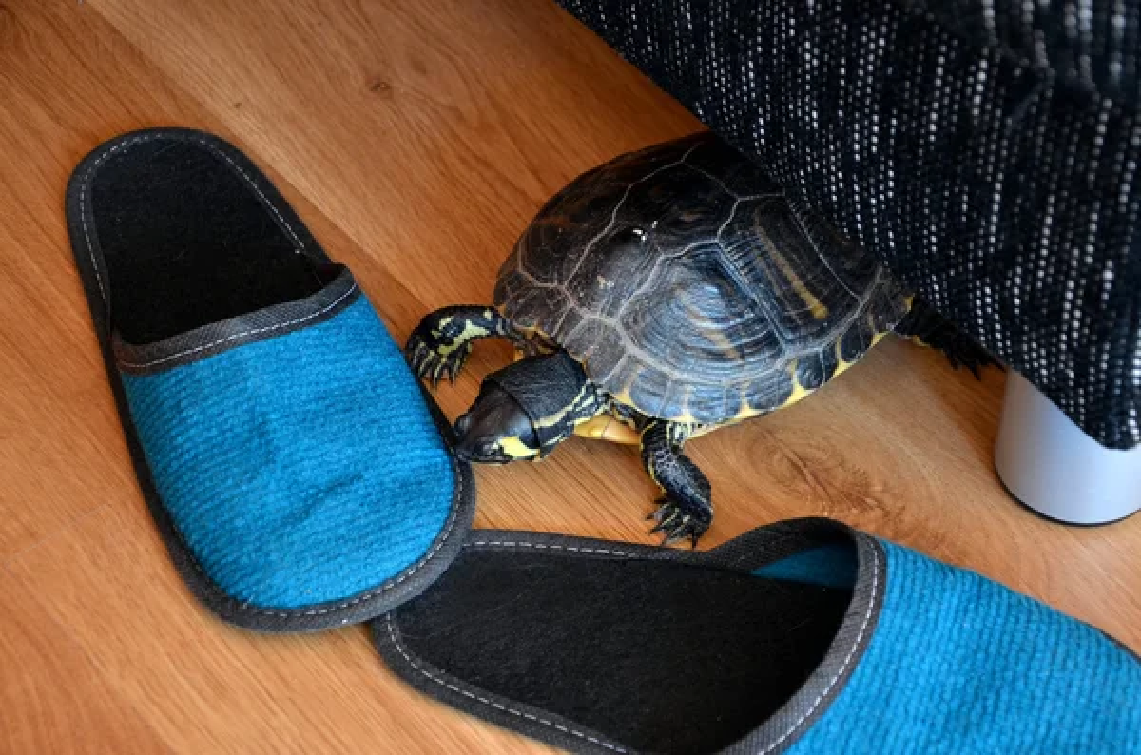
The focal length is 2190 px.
- How far from the camera would you say the turtle shell is?
- 39.8 inches.
- Find the distance between the blue slipper at x=257, y=392 and the camera.
- 39.9 inches.
- Taking 20 inches as the threshold, is pixel x=240, y=442 beyond it from the camera? (Y/N)
- Y.
- what depth is pixel x=238, y=358 at
- 40.2 inches.
- Tell me how far into the scene pixel x=8, y=236 sits, measured from the camera.
- 44.2 inches.
